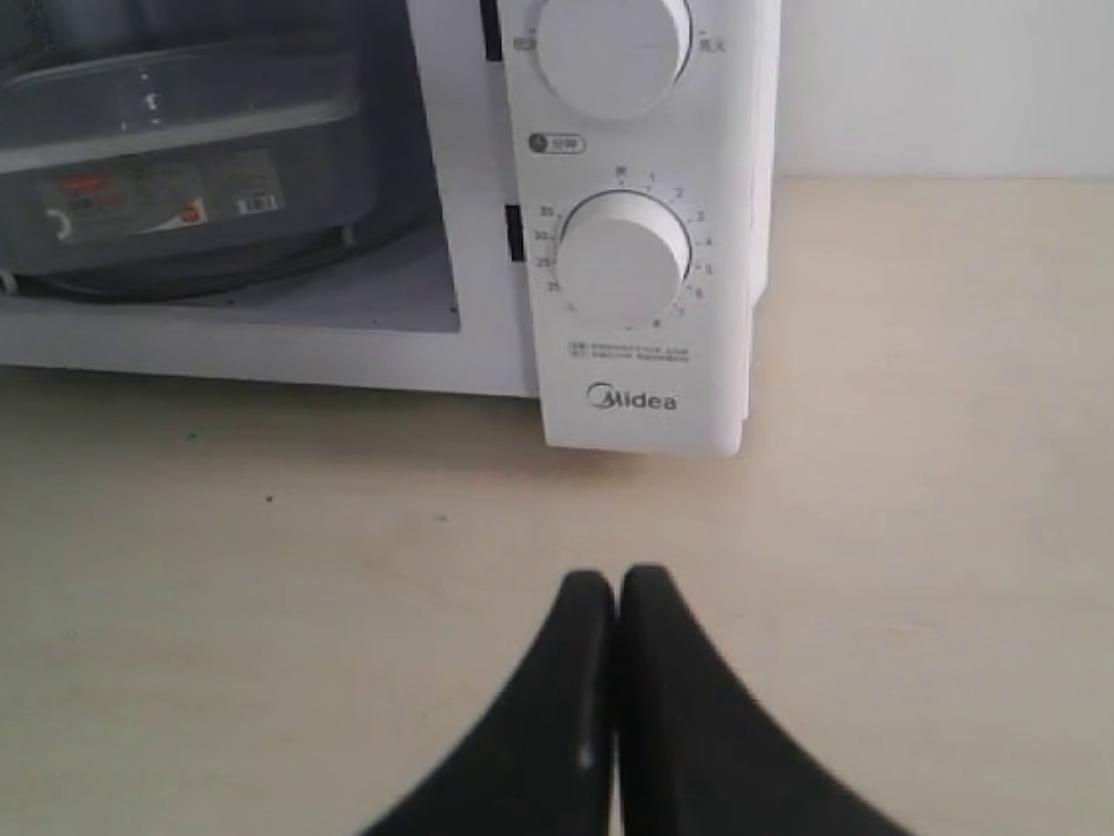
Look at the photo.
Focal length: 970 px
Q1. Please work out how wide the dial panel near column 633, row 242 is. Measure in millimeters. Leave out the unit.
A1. 46

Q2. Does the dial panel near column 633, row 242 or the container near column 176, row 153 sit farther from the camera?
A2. container

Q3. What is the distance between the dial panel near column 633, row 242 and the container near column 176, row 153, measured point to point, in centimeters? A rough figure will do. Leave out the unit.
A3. 23

